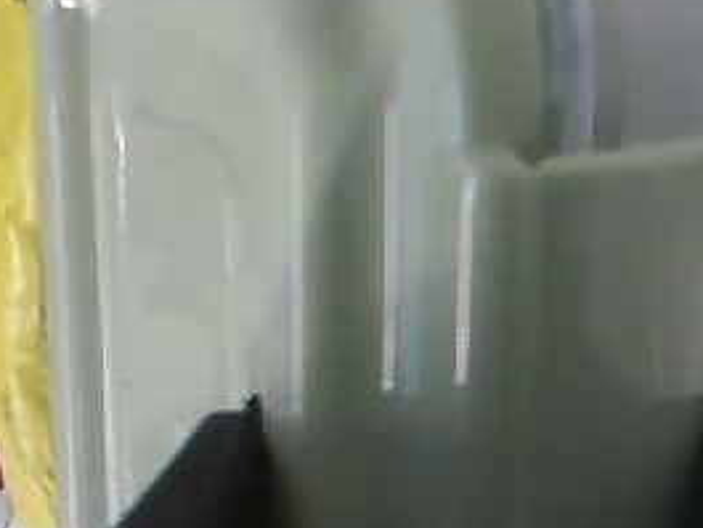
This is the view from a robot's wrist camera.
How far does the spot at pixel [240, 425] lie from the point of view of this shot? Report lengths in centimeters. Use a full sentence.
The z-distance from the camera to the spot at pixel [240, 425] is 11.1 cm.
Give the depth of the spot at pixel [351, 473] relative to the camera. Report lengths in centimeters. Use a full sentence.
Looking through the camera, the spot at pixel [351, 473] is about 10.5 cm away.
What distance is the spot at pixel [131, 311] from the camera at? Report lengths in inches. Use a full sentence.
In this image, the depth of the spot at pixel [131, 311] is roughly 5.8 in.
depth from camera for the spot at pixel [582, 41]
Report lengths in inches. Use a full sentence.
Relative to the camera, the spot at pixel [582, 41] sits at a depth of 3.9 in.
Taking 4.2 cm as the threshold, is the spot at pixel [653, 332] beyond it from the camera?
yes
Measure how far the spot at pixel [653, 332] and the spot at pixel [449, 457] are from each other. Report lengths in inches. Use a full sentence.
The 3D distance between the spot at pixel [653, 332] and the spot at pixel [449, 457] comes to 0.7 in.
